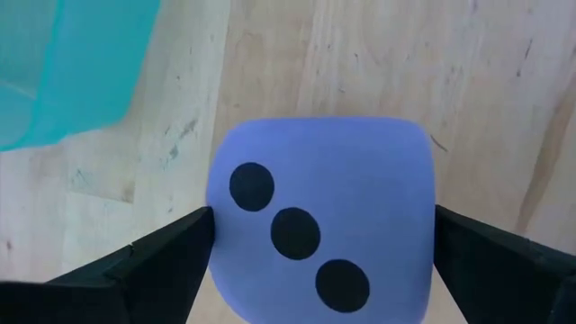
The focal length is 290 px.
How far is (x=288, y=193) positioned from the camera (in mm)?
106

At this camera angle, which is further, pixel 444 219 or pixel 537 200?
pixel 537 200

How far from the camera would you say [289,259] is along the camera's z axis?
10.6 centimetres

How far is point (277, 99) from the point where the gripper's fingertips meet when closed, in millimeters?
65

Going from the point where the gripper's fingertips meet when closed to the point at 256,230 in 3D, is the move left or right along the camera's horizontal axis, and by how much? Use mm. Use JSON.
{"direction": "left", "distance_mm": 23}

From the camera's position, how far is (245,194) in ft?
0.35

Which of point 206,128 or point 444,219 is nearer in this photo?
point 444,219

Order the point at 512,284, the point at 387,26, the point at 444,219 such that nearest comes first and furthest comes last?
the point at 512,284, the point at 444,219, the point at 387,26

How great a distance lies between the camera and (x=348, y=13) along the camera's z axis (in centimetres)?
13.4

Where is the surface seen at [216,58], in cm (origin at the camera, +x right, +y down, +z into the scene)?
(-3.6, -5.2, 14.3)

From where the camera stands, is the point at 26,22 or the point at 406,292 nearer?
the point at 406,292

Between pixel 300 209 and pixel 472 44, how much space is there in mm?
112

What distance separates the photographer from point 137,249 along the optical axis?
72 mm

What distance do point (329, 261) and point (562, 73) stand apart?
0.455 feet

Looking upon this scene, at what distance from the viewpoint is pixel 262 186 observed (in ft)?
0.35

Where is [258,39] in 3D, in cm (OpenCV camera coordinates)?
(-1.5, -6.0, 13.9)

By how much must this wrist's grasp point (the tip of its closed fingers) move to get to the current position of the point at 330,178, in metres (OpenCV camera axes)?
(0.004, -0.014, -0.007)

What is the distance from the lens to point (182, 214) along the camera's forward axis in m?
0.16

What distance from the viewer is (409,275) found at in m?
0.10

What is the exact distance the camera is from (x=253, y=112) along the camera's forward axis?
0.484 feet

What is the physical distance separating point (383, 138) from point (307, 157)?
0.03 meters

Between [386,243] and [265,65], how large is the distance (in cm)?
9.8

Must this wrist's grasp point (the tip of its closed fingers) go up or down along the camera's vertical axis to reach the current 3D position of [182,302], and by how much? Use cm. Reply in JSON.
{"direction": "down", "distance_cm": 2.0}

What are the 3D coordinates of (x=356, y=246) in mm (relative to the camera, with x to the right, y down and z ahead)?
(23, 28, 101)

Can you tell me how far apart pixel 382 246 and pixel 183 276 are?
0.212 ft

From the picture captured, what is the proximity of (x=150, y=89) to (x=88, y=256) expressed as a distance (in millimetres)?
108

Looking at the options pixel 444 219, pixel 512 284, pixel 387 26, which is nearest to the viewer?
pixel 512 284
